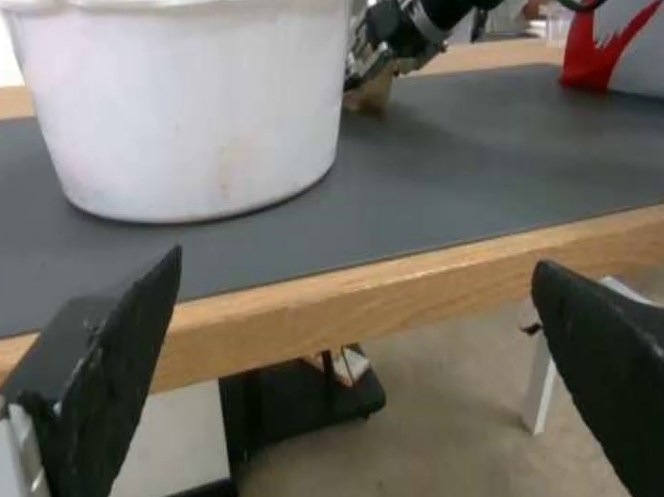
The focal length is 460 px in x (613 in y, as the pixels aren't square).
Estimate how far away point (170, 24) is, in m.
0.215
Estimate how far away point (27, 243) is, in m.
0.266
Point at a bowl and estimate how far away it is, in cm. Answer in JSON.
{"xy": [188, 96], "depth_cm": 23.4}
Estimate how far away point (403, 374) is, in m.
1.413
